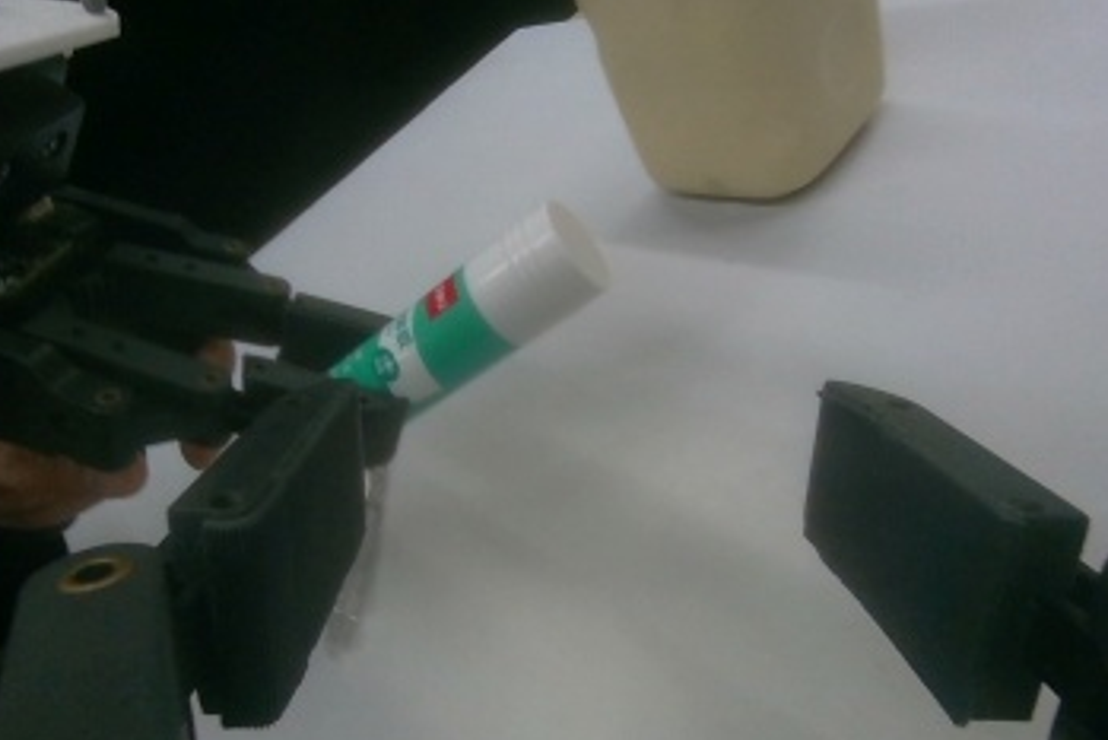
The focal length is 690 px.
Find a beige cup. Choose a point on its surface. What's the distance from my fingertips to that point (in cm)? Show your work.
Where the fingertips would meet: at (577, 415), depth ≈ 11.2 cm
Beige cup: at (744, 71), depth ≈ 23.4 cm
Forward = object depth − fingertip depth = 23.4 − 11.2 = 12.2 cm
Right of the fingertips ≈ 6.7 cm
Down from the fingertips ≈ -11.0 cm
Distance = √(forward² + right² + down²) = √(12.2² + 6.7² + (-11.0)²) = 17.7 cm
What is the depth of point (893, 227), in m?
0.239
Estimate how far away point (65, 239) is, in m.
0.179
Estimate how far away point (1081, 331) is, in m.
0.181
